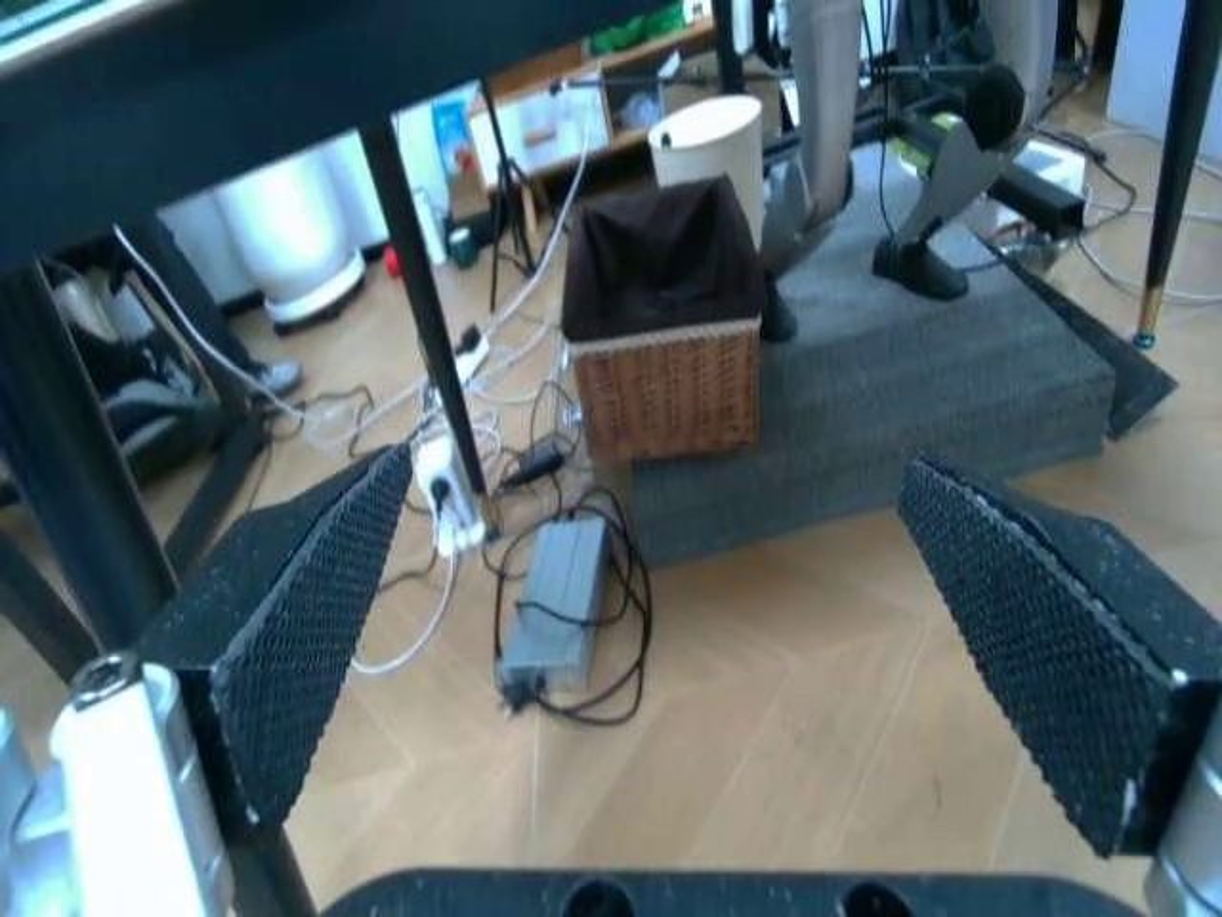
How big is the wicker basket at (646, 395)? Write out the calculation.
Actual size: about 30.3 cm
Opposite edges: (580, 403), (759, 383)
Apparent size = sqrt((759 - 580)^2 + (403 - 383)^2) = 180 px
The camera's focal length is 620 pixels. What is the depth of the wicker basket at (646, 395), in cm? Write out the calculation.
Depth = focal length * actual size / apparent size = 620 * 30.3 / 180 = 104.4 cm
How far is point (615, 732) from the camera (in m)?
0.94
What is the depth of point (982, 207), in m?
1.50
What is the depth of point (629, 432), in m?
1.10
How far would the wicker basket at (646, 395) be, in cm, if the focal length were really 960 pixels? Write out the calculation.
Depth = focal length * actual size / apparent size = 960 * 30.3 / 180 = 161.6 cm
